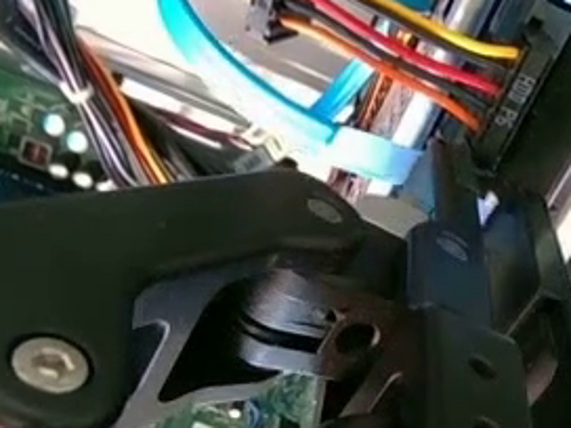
How far off is the spot at pixel <89, 120> from whoever took this picture in millimetres? 260mm.
Compare the depth of the spot at pixel <38, 217> and the spot at pixel <485, 152>; which is closer to the camera? The spot at pixel <38, 217>.
Tell me if the spot at pixel <450, 382> is farther away than the spot at pixel <368, 24>. Yes or no? No.
Depth to the spot at pixel <87, 89>, please. (Unit: millimetres) 254mm.
